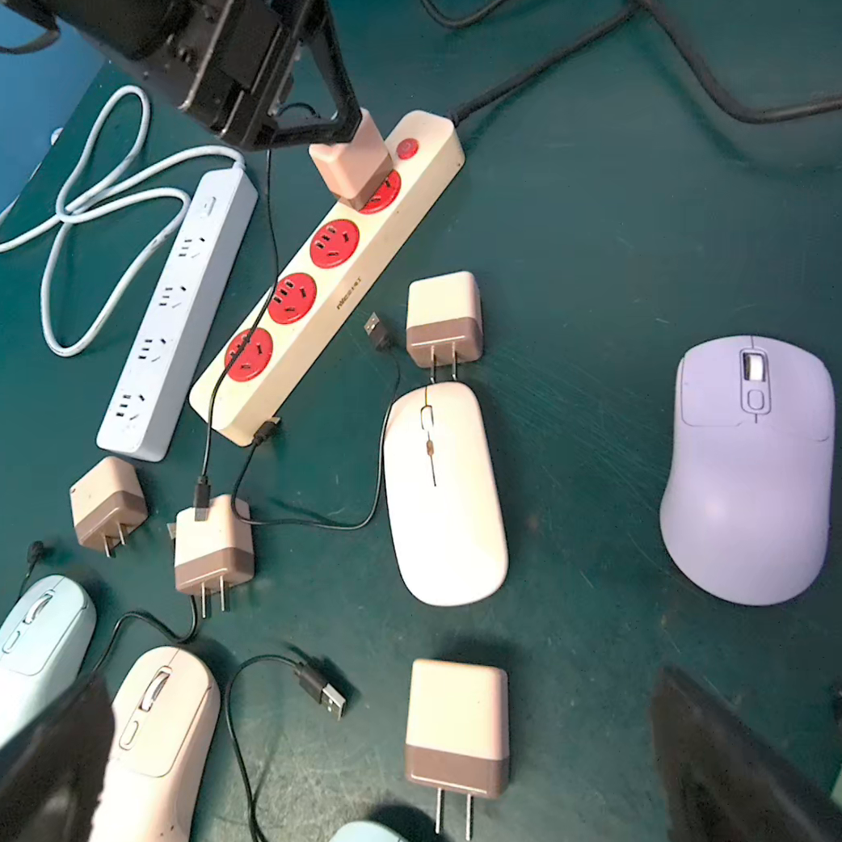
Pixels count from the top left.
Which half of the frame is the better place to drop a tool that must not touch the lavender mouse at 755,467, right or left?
left
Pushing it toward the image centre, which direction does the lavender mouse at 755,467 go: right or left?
left
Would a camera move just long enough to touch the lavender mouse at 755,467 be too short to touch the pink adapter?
yes
